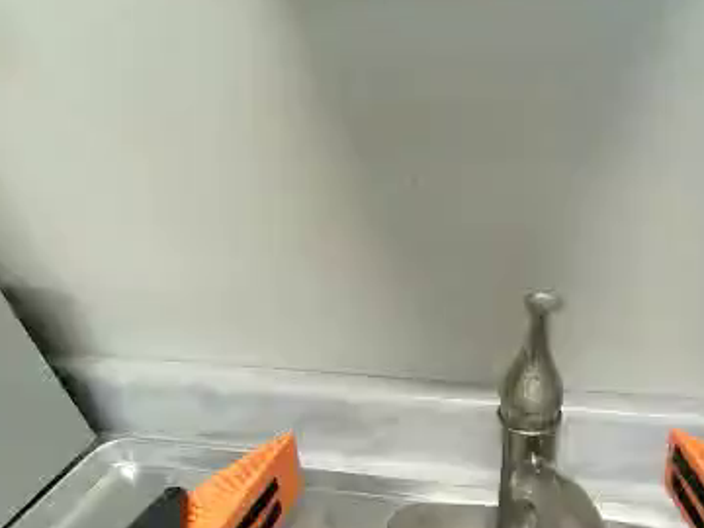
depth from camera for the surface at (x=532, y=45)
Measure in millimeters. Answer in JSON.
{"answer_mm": 312}
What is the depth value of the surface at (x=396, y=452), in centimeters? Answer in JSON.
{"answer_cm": 48.7}
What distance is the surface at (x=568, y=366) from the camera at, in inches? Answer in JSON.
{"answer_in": 15.7}
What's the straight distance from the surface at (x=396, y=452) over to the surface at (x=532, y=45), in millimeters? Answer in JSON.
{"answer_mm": 396}
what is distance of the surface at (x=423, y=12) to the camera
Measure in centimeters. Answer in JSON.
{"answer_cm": 33.3}
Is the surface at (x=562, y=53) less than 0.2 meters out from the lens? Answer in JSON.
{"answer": false}
